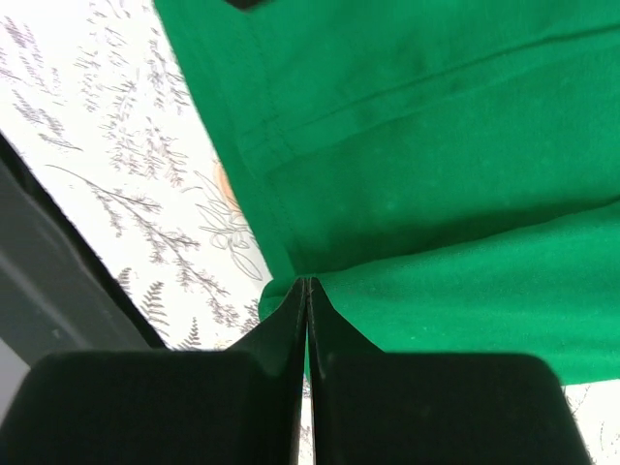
> What is the remaining forward travel for the fingers to reach the green cloth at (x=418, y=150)?
[a] 2 cm
[b] 4 cm
[b]
> How far must the arm move sideways so the gripper is aligned with the green cloth?
[a] left: 4 cm
[b] right: 4 cm
[b]
